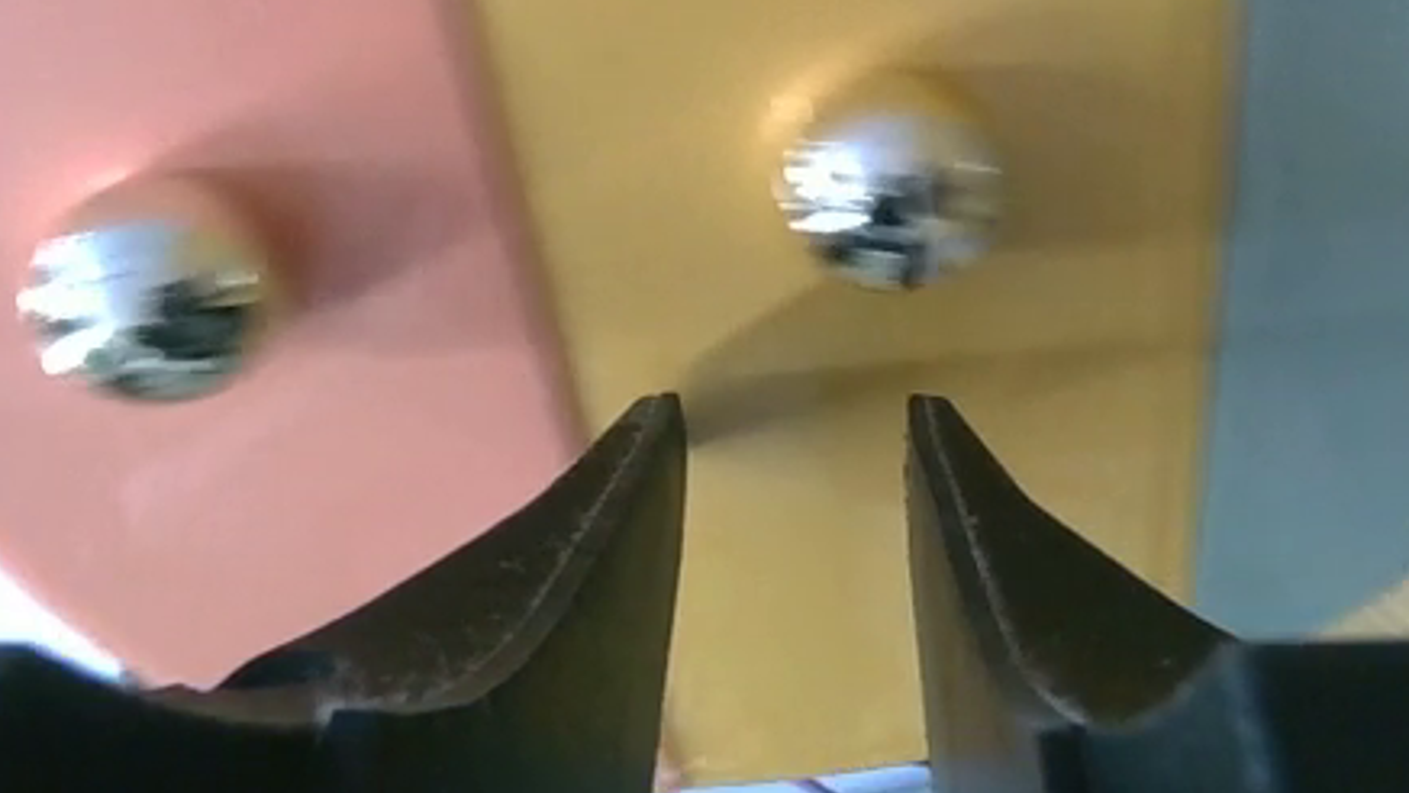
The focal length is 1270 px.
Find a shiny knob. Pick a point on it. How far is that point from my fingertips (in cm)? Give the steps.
Where the fingertips would meet: pixel (792, 419), depth ~ 14.9 cm
Shiny knob: pixel (149, 291), depth ~ 12.5 cm
Ahead = object depth - fingertip depth = 12.5 - 14.9 = -2.4 cm
Right of the fingertips ~ -6.3 cm
Down from the fingertips ~ -1.6 cm
Total distance = sqrt(ahead**2 + right**2 + down**2) = sqrt((-2.4)**2 + (-6.3)**2 + (-1.6)**2) = 6.9 cm
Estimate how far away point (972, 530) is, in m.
0.099
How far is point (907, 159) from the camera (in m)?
0.128
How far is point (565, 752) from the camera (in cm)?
8.3
